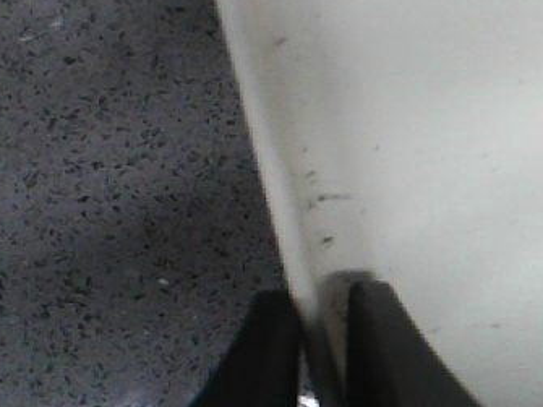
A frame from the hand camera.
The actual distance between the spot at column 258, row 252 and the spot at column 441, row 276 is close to 0.120 meters.
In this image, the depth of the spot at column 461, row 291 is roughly 0.132 meters.
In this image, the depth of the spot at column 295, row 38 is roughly 0.121 meters.
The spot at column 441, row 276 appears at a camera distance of 0.132 meters.
